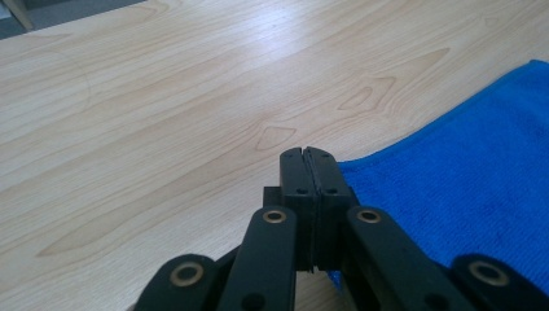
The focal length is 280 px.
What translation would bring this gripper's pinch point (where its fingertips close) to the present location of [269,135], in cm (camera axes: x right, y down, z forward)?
(-1.3, -2.1, 7.4)

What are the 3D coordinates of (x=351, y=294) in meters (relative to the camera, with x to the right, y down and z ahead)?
(0.019, 0.035, 0.070)

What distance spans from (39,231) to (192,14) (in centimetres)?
20.0

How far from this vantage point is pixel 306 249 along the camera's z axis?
0.082 metres

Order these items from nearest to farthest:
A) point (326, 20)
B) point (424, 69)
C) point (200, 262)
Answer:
point (200, 262) → point (424, 69) → point (326, 20)

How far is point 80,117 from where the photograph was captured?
184 mm

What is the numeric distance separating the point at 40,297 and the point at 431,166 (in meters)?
0.226

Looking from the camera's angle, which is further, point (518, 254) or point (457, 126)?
point (457, 126)

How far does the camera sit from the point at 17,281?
134 millimetres

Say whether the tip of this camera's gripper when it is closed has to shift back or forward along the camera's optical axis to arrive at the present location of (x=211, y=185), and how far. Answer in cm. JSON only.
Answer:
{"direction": "forward", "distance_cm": 5.3}

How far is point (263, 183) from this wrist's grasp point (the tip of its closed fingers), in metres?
0.059

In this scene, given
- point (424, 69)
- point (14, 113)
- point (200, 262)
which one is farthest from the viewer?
point (424, 69)

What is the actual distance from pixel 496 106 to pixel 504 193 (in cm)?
7.7

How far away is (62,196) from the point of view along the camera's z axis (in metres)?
0.156

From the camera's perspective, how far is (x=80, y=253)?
0.142 meters

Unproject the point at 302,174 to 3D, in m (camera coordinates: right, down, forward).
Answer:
(0.009, 0.006, 0.094)

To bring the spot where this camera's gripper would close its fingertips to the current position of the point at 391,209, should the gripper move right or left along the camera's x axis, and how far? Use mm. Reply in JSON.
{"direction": "right", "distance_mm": 59}

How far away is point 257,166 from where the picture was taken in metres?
0.175

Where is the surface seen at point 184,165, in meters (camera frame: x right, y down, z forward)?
(-0.055, 0.006, 0.172)

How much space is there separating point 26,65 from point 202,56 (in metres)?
0.126

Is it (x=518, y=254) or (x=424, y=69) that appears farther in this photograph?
(x=424, y=69)

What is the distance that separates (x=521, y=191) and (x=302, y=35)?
0.195m

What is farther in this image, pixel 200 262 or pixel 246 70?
pixel 246 70

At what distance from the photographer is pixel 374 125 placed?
0.652 feet

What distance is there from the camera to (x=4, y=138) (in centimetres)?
17.2

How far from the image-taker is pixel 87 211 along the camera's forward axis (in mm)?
153

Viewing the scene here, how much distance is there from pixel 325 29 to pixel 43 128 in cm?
22.8
